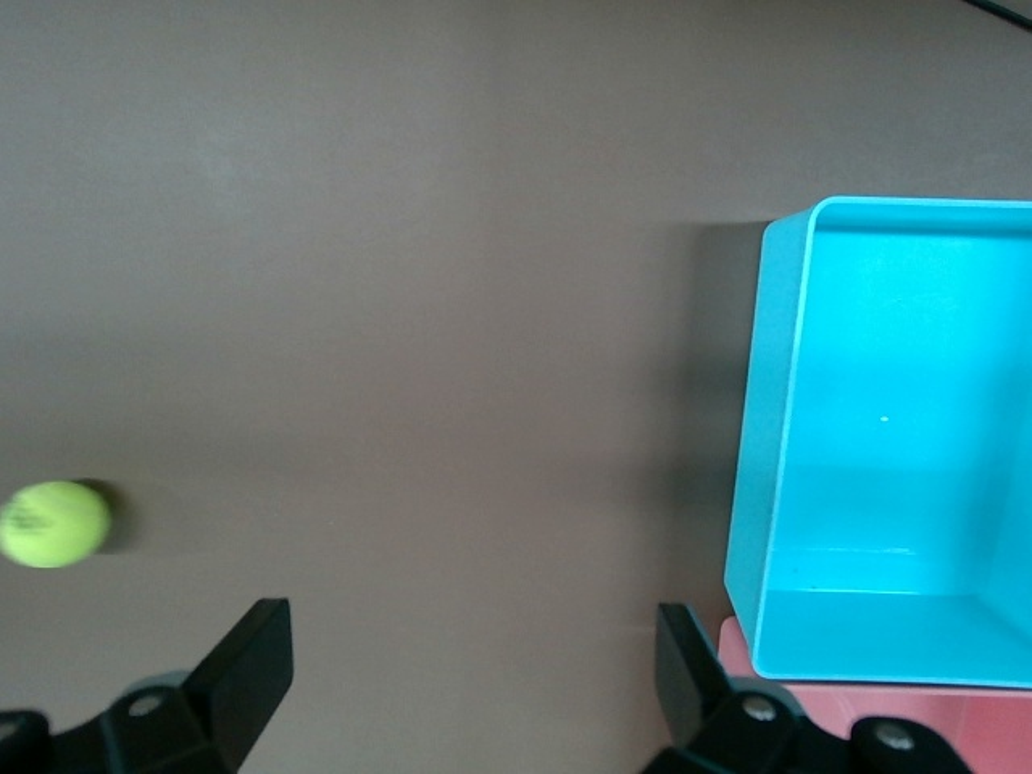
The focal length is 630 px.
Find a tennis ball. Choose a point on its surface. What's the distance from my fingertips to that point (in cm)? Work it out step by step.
Where the fingertips would meet: at (478, 616), depth ≈ 16.4 cm
Tennis ball: at (54, 524), depth ≈ 46.8 cm
Forward = object depth - fingertip depth = 46.8 - 16.4 = 30.4 cm
Right of the fingertips ≈ -34.2 cm
Down from the fingertips ≈ 4.3 cm
Distance = sqrt(forward^2 + right^2 + down^2) = sqrt(30.4^2 + (-34.2)^2 + 4.3^2) = 46.0 cm
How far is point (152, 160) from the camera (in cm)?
44.7
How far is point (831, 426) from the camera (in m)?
0.488
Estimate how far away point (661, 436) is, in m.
0.490
